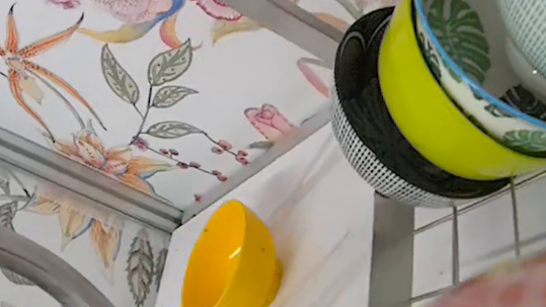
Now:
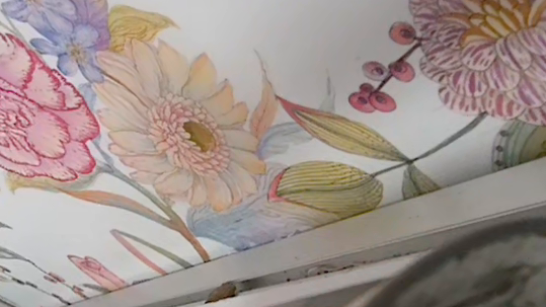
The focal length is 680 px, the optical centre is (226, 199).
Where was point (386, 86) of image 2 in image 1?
out of view
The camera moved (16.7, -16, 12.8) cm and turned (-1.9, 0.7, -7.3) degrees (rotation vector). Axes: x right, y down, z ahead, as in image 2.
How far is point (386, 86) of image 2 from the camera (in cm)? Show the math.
In image 1: out of view, so can't triangulate
Estimated depth ≈ 29.0 cm
